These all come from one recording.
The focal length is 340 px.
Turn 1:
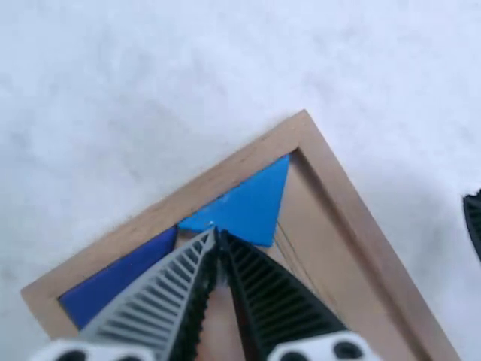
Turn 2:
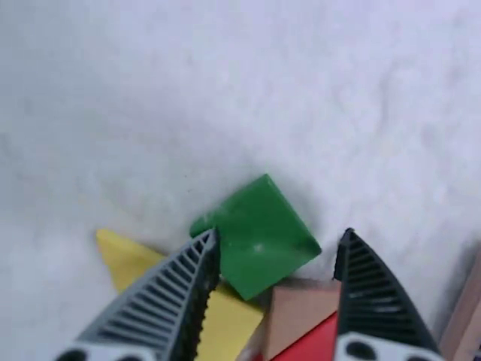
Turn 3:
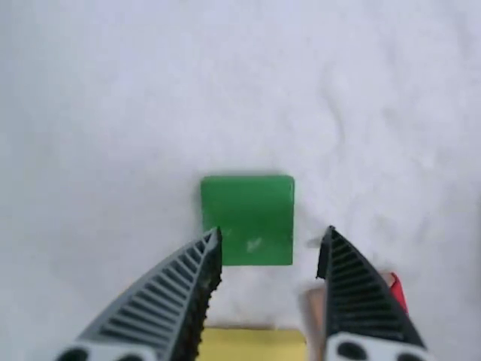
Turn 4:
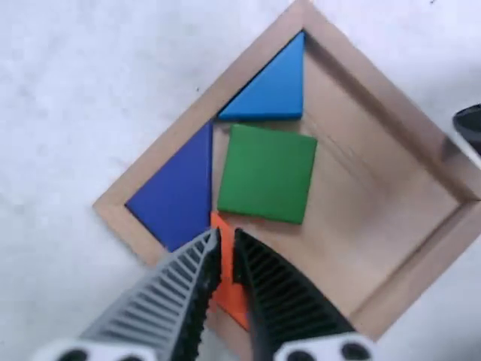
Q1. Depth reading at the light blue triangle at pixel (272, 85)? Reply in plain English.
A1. Roughly 14.4 centimetres from the viewpoint.

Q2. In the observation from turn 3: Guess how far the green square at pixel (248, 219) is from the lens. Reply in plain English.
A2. About 13.5 centimetres from the camera.

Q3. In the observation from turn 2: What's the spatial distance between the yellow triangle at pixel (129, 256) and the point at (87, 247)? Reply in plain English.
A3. I'd say 1.8 centimetres.

